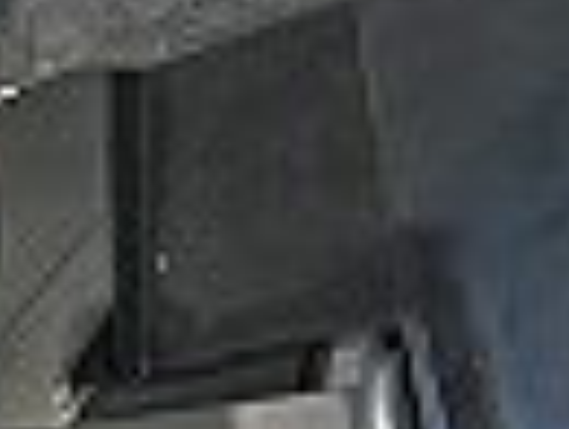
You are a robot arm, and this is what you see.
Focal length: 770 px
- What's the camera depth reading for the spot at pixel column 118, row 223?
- 51.9cm.
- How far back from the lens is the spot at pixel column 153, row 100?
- 58.2cm.
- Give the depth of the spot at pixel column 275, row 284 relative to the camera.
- 48.5cm.
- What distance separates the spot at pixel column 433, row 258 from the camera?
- 42.4cm.
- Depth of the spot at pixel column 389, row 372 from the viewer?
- 35.0cm.
